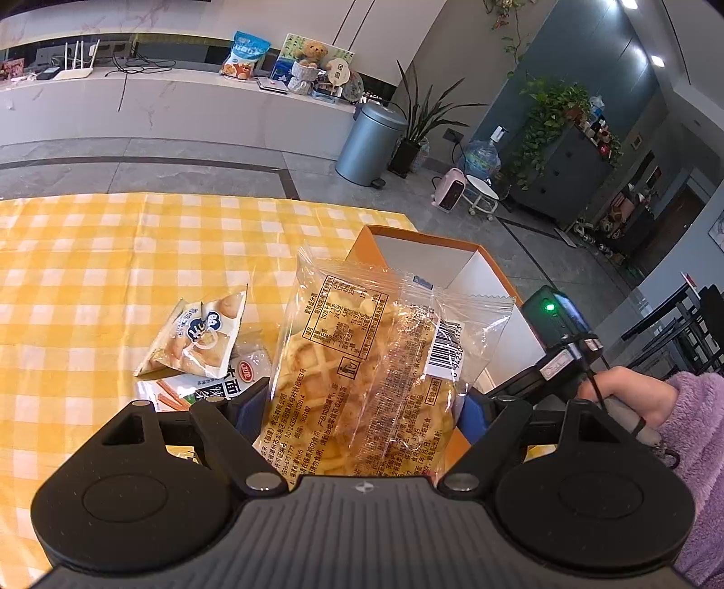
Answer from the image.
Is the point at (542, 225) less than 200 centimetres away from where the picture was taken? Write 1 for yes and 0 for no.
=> 0
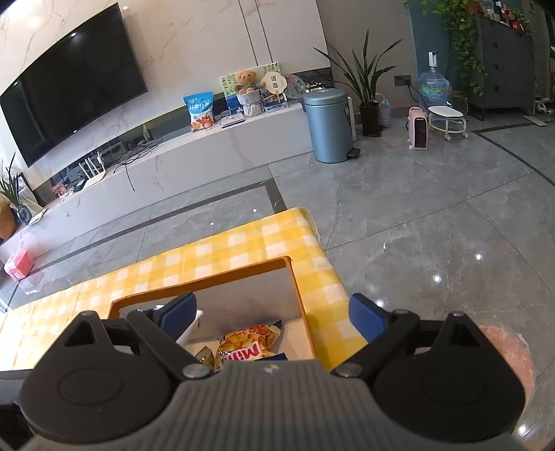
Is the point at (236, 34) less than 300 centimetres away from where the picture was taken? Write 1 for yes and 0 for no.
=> 1
